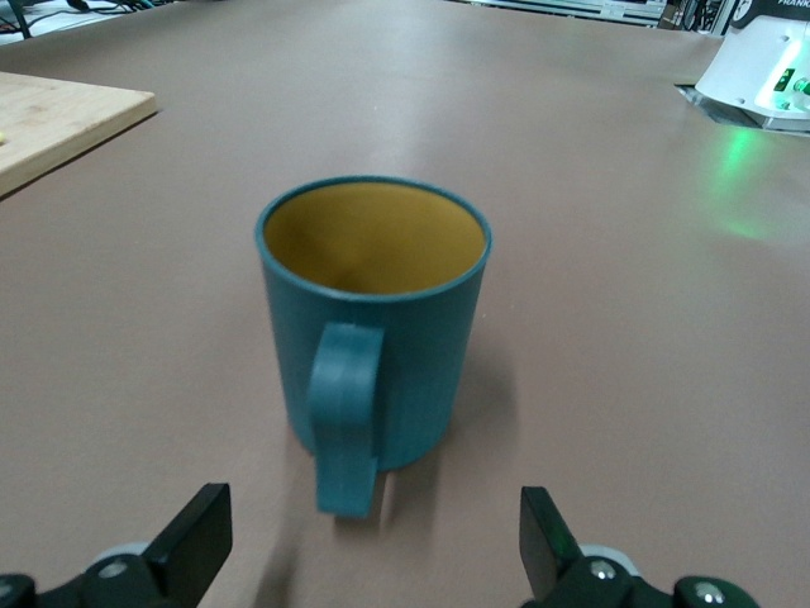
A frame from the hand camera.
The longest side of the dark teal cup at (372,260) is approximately 11.9 centimetres.
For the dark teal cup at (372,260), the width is 7.1 centimetres.
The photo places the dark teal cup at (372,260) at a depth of 21.6 centimetres.
